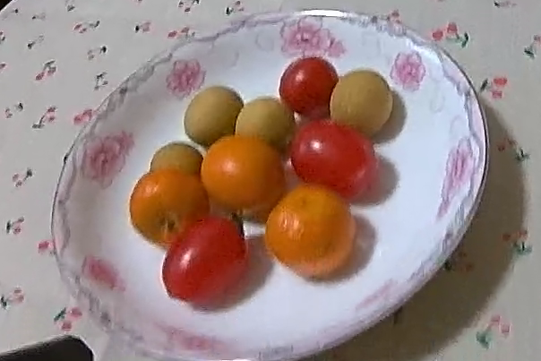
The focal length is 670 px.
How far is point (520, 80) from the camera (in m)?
0.309
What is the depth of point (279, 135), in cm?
28.9
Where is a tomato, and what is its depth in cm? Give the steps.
Position in the image: (334, 155)
Edges: (293, 140), (376, 174)
Size in the image = √((376 − 293)² + (174 − 140)²) = 90 px
True size ≈ 3.7 cm
Distance = focal length × true size / size in the image = 670 × 3.7 / 90 = 27.5 cm
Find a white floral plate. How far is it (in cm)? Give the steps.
Position in the image: (414, 219)
Edges: (84, 304), (459, 70)
Size in the image = √((459 − 84)² + (304 − 70)²) = 442 px
True size ≈ 18.1 cm
Distance = focal length × true size / size in the image = 670 × 18.1 / 442 = 27.4 cm
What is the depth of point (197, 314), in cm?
26.0
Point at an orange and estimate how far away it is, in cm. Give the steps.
Position in the image: (309, 227)
Edges: (289, 268), (335, 193)
Size in the image = √((335 − 289)² + (268 − 193)²) = 88 px
True size ≈ 3.3 cm
Distance = focal length × true size / size in the image = 670 × 3.3 / 88 = 25.1 cm
